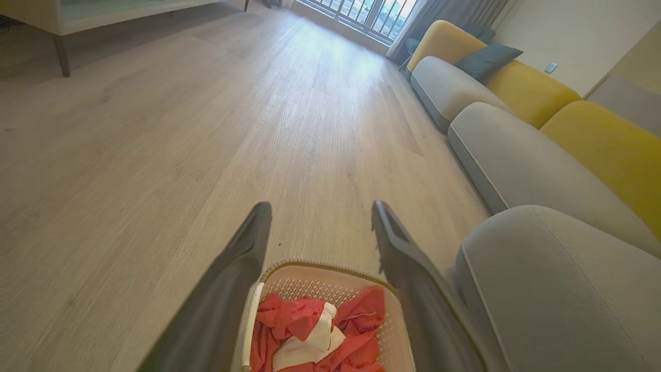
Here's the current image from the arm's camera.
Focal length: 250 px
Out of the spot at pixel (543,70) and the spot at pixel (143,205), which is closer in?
The spot at pixel (143,205).
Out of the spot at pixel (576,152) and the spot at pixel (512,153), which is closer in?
The spot at pixel (512,153).
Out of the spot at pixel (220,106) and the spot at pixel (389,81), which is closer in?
The spot at pixel (220,106).
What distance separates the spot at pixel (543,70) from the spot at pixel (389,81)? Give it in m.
1.48 m.
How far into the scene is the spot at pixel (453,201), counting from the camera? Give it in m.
1.22 m.
